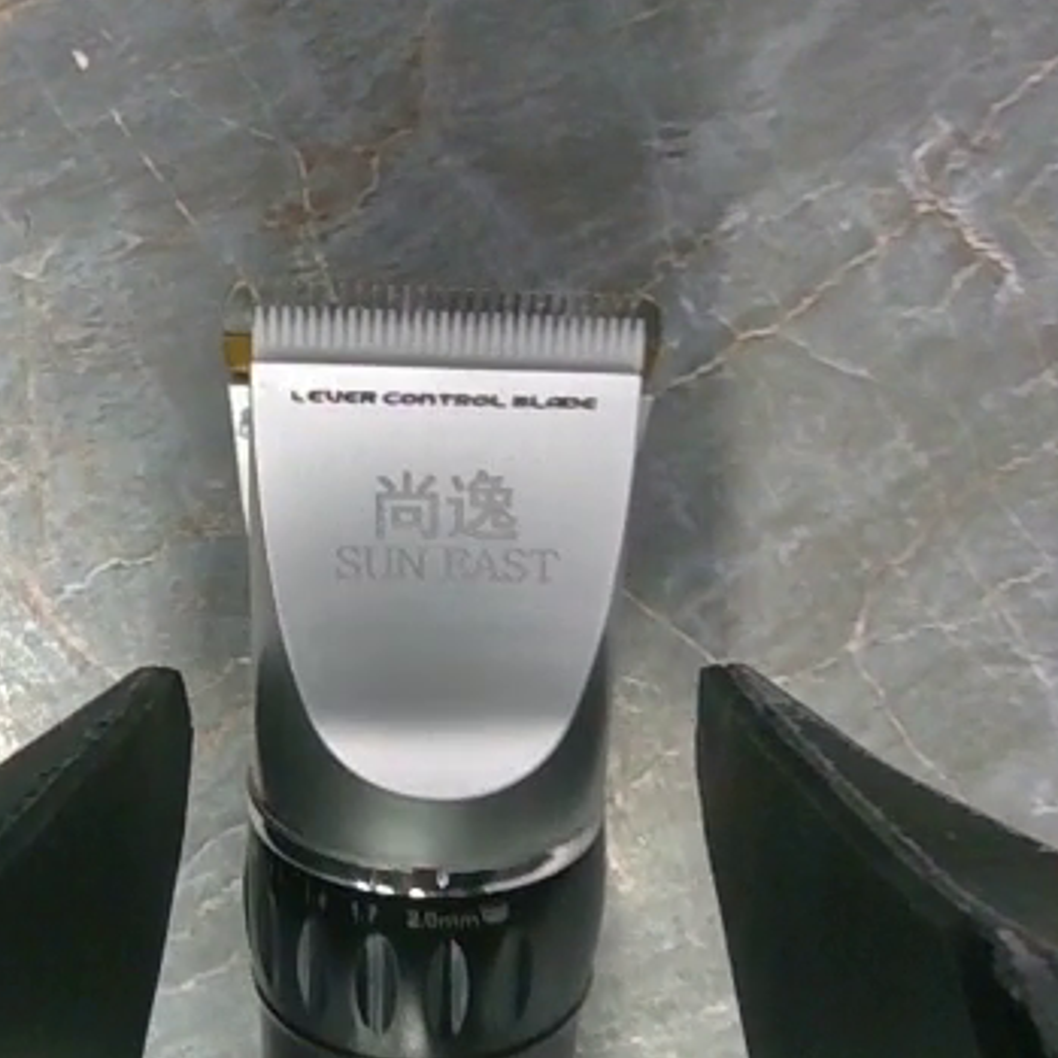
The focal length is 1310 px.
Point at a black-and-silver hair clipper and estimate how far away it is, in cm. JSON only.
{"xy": [438, 413], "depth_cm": 12.7}
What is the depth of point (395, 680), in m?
0.130
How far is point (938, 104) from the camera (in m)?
0.149
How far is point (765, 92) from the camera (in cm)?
14.7
